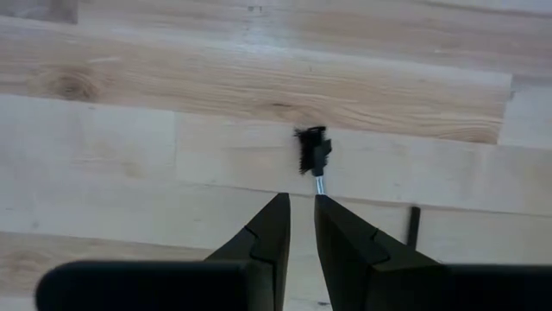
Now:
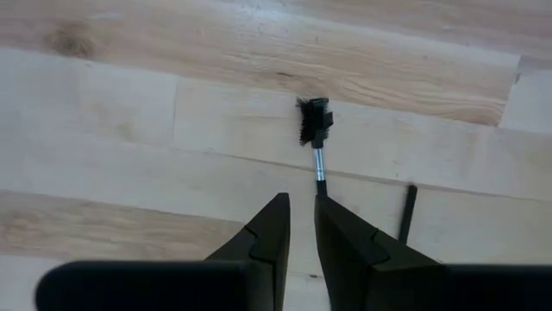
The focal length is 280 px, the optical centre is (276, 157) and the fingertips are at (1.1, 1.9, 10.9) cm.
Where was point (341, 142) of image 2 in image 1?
[340, 168]
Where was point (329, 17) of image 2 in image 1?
[323, 48]
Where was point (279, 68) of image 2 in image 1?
[275, 99]
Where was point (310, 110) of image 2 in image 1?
[308, 138]
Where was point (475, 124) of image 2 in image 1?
[474, 143]
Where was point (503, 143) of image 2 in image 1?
[502, 160]
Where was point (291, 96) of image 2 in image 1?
[288, 125]
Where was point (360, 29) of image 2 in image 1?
[353, 58]
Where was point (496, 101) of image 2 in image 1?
[492, 119]
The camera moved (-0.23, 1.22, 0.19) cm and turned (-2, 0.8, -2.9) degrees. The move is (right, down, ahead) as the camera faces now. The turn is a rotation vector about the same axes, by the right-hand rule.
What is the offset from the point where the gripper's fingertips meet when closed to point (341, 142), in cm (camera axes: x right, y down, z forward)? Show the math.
Match in image 1: (340, 168)
Lens distortion: small
With the camera's turn undone = (340, 168) rotated by (2, -0.8, 2.9) degrees = (335, 161)
Disparity in y = 161 - 142 = 19 px
Pixels from centre = 161 - 157 = 4 px
Depth = (focal length * move down - pixels from centre * move ahead) / disparity = (280 * 1.22 - 4 * 0.19) / 19 = (341.6 - 0.76) / 19 = 340.84 / 19 = 17.9 cm
Right of the camera = (x - centre x) * depth / focal length = (341 - 276) * 17.9 / 280 = 4.2 cm
Down from the camera = (y - centre y) * depth / focal length = (142 - 157) * 17.9 / 280 = -1.0 cm
From the fingertips = (right, down, depth) - fingertips = (4.2, -1.0, 17.9) - (1.1, 1.9, 10.9) = (3.1, -2.9, 7.0) cm
Between the fingers? no
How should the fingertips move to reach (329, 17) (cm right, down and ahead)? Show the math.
Match in image 1: (323, 48)
Lens distortion: small
With the camera's turn undone = (323, 48) rotated by (2, -0.8, 2.9) degrees = (325, 39)
Disparity in y = 39 - 17 = 22 px
Pixels from centre = 39 - 157 = -118 px
Depth = (focal length * move down - pixels from centre * move ahead) / disparity = (280 * 1.22 - (-118) * 0.19) / 22 = (341.6 - (-22.42)) / 22 = 364.02 / 22 = 16.5 cm
Right of the camera = (x - centre x) * depth / focal length = (329 - 276) * 16.5 / 280 = 3.1 cm
Down from the camera = (y - centre y) * depth / focal length = (17 - 157) * 16.5 / 280 = -8.2 cm
From the fingertips = (right, down, depth) - fingertips = (3.1, -8.2, 16.5) - (1.1, 1.9, 10.9) = (2.0, -10.1, 5.6) cm
Between the fingers? no
